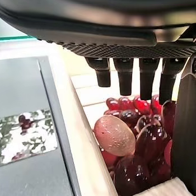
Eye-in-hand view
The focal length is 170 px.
Depth reading at the spot at x=135, y=120? Give it in centimetres.
approximately 18.4 centimetres
How far away from the viewer does the spot at x=8, y=7 sit? Give it in centimetres.
approximately 6.0 centimetres
Distance of the spot at x=90, y=147 from the lens? Give it in centimetres.
approximately 10.4 centimetres
Tell me the distance from the viewpoint to the spot at x=51, y=9. Give it in centimetres.
approximately 5.8 centimetres
From the camera, how far is the spot at x=88, y=6? Give it in centimetres.
approximately 5.4 centimetres
Report the depth value at the spot at x=6, y=144. Give it in centimetres.
approximately 27.5 centimetres
I'd like to know the distance between the spot at x=8, y=7 and the spot at x=88, y=6. Give it in centimetres.
approximately 2.5 centimetres
Please report the distance between the lens and the spot at x=175, y=50. Give it in centimetres.
approximately 8.0 centimetres
